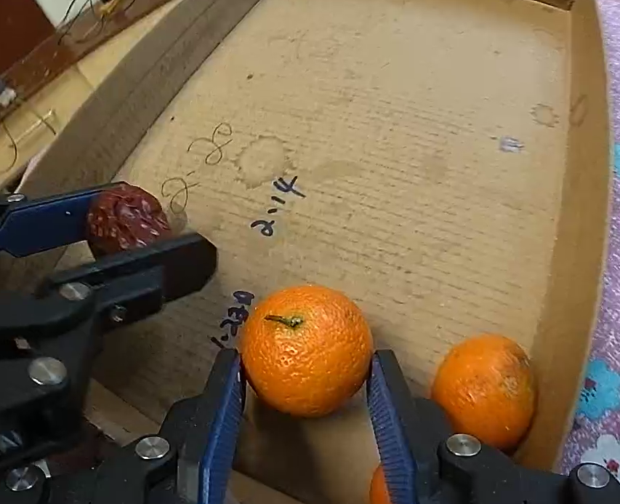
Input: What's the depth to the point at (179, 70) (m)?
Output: About 0.221 m.
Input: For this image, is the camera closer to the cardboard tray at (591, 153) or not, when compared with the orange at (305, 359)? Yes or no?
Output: No.
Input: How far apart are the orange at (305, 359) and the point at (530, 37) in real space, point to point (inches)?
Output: About 8.3 in.
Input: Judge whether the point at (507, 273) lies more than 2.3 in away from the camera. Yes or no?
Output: Yes.
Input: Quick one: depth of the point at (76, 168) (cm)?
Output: About 18.3 cm.
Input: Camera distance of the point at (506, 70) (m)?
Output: About 0.192 m.
